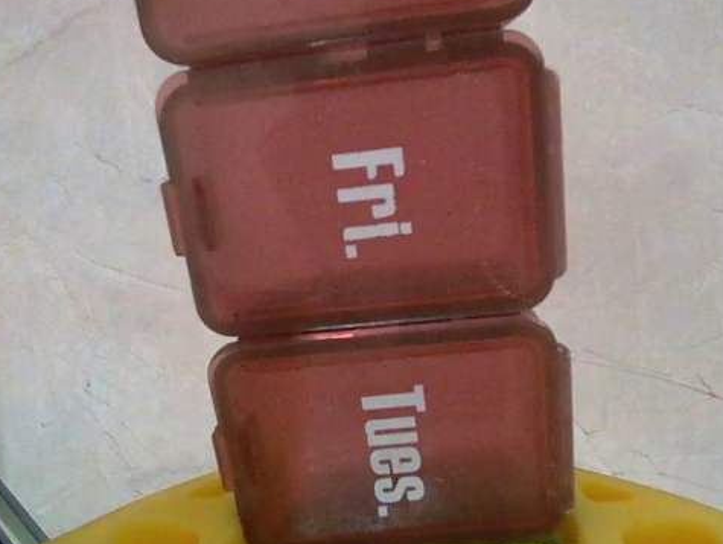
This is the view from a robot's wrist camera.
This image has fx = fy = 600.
The surface at 474,351 has a depth from the camera of 64 mm.
Looking through the camera, the surface at 583,511 is about 72 mm away.
The camera sees the surface at 620,272 at a depth of 185 mm.
Comparing the surface at 273,133 with the surface at 615,322, the nearer to the camera is the surface at 273,133.
Looking through the camera, the surface at 504,189 is about 60 mm away.
In this image, the depth of the surface at 137,206 is roughly 305 mm.
